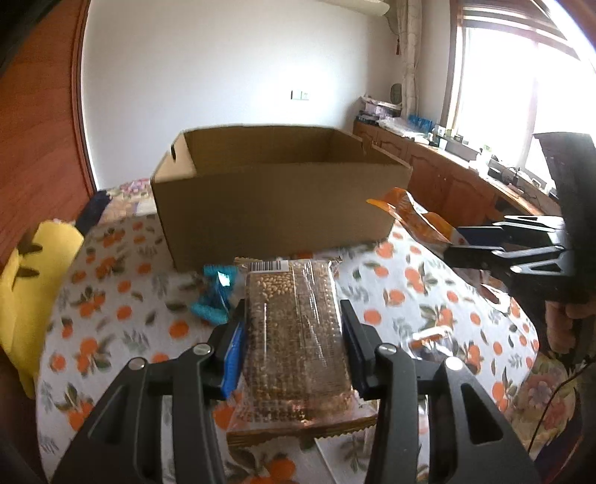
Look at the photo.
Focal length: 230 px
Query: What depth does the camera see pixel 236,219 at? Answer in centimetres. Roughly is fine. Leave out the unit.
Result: 22
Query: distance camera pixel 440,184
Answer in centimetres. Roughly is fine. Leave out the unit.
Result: 125
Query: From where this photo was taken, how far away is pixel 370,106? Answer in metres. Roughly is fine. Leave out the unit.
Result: 1.74
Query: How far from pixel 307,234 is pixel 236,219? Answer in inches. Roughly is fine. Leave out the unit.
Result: 4
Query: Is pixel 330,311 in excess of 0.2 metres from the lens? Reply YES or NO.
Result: NO.
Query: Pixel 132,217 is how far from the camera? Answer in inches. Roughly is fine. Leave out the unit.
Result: 13
